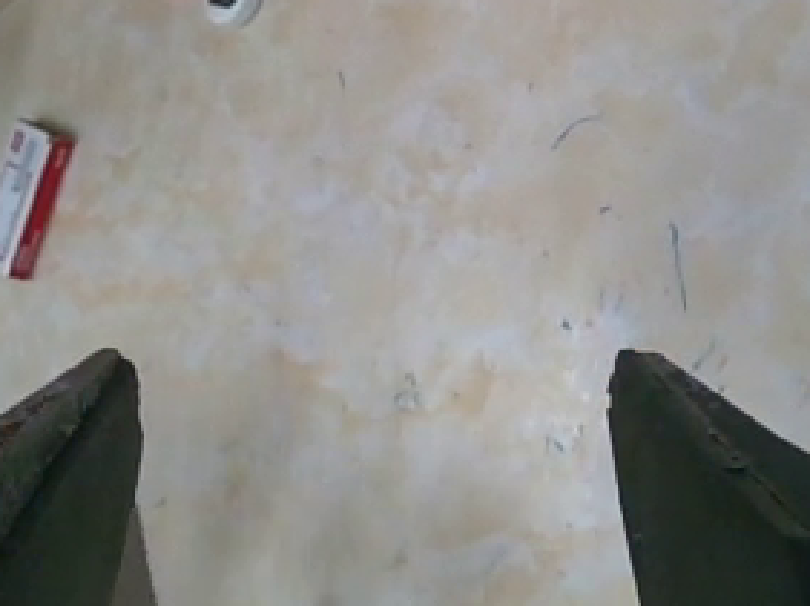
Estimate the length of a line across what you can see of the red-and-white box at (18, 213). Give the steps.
True size ~ 6.7 cm
Endpoints: (0, 271), (45, 131)
Size in the image = sqrt((45 - 0)**2 + (271 - 131)**2) = 147 px
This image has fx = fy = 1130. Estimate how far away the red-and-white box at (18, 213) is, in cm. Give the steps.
Depth = focal length * true size / size in the image = 1130 * 6.7 / 147 = 51.5 cm
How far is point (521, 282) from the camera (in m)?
0.339
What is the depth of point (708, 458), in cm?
10.5
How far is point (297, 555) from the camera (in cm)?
38.0
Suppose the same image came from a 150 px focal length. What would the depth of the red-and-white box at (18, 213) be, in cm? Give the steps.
Depth = focal length * true size / size in the image = 150 * 6.7 / 147 = 6.8 cm
